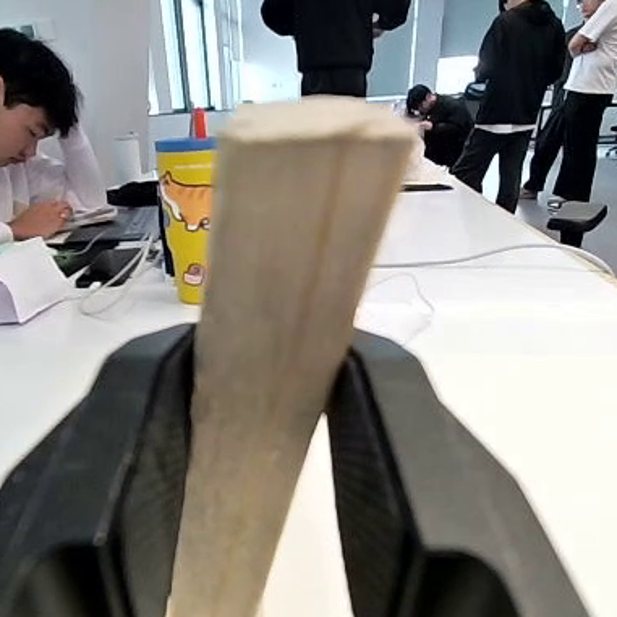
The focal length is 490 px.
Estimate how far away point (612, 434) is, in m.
0.308
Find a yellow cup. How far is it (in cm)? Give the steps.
Pixel: (183, 161)
Endpoints: (186, 140), (186, 302)
Size in pixels = 302 − 140 = 162 px
Physical size ≈ 17.6 cm
Distance = focal length × physical size ÷ size in pixels = 490 × 17.6 ÷ 162 = 53.2 cm
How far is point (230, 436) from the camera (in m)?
0.087
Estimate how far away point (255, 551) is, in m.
0.103
